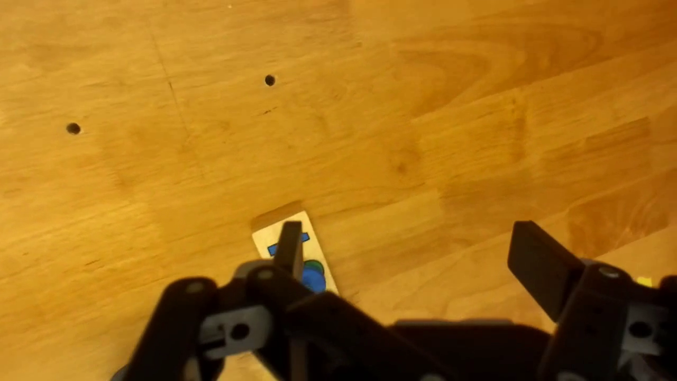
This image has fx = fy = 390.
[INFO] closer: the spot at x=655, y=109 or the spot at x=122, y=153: The spot at x=122, y=153
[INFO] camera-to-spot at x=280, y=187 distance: 0.36 meters
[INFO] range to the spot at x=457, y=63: 0.38 meters
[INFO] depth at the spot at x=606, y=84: 0.43 meters
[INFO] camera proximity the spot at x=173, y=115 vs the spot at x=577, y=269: The spot at x=577, y=269
